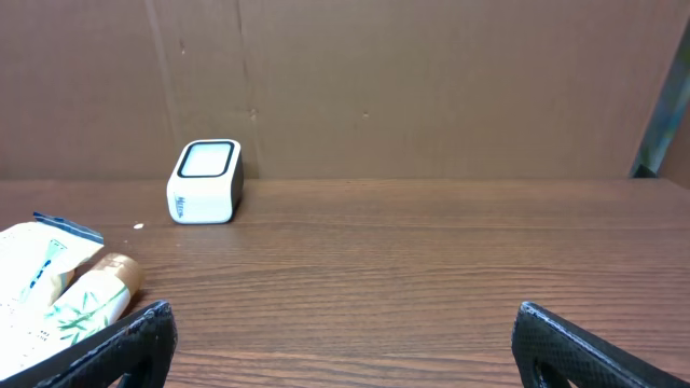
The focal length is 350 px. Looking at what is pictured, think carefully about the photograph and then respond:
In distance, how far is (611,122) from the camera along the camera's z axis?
59.0cm

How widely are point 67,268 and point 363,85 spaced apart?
0.46 m

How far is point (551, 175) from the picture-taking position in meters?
0.64

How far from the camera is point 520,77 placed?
56.2cm

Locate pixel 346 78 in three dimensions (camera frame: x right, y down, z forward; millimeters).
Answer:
(8, -188, 575)

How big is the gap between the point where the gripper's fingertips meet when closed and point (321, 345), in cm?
23.6

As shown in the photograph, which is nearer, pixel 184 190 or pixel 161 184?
pixel 184 190

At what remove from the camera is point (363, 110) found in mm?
597

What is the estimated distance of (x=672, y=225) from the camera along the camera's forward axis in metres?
0.48

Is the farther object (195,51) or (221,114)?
(221,114)

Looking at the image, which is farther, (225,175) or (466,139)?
(466,139)

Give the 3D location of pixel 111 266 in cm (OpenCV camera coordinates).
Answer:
(-22.8, 7.3, 34.3)

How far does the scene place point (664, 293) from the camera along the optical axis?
14.13 inches

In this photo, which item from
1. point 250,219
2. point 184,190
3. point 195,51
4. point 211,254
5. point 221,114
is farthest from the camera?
point 221,114

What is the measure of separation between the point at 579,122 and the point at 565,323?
0.64m

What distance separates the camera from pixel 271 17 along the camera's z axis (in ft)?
1.77

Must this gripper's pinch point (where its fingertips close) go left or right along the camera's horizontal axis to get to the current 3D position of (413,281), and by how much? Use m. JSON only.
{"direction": "right", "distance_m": 0.078}

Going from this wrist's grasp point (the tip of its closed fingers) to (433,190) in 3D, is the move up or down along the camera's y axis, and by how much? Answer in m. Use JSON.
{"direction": "up", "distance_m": 0.039}

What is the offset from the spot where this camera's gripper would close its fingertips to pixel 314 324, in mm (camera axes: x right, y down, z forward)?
(-26, 90, 235)

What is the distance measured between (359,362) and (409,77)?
0.44 metres

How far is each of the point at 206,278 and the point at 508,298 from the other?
0.33m

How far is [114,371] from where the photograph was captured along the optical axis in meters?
0.07

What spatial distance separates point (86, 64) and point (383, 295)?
0.61 metres

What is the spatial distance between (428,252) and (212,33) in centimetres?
46.7

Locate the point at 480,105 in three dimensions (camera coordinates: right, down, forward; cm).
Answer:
(23.2, -14.7, 58.5)

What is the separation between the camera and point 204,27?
54.9 cm

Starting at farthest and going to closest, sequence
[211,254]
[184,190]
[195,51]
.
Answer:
[195,51] → [184,190] → [211,254]
